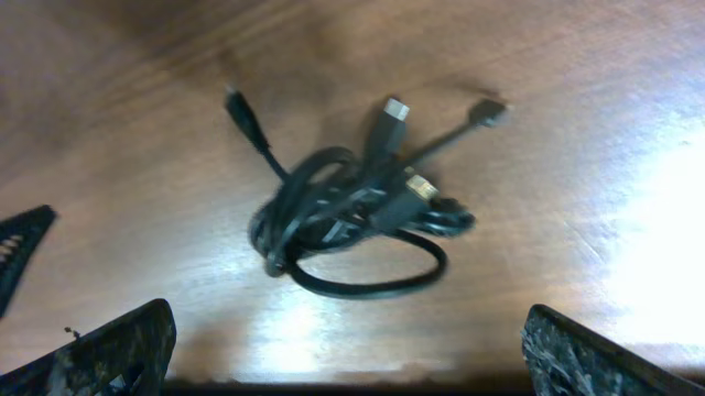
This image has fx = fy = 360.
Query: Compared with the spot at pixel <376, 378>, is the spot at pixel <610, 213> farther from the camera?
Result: nope
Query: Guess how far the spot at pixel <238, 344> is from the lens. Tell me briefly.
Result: Maybe 0.385 meters.
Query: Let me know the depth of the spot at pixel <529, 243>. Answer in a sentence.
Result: It's 0.237 meters away.
